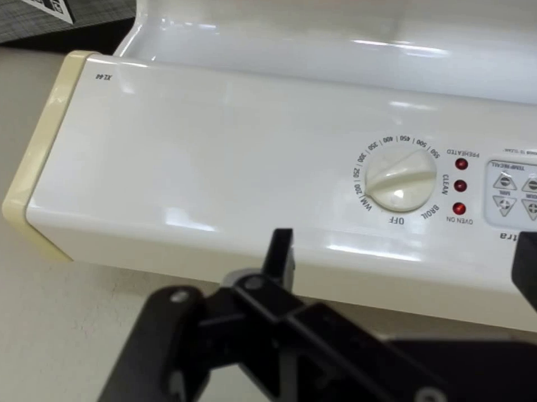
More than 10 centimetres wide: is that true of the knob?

no

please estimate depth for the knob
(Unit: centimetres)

30.4 centimetres

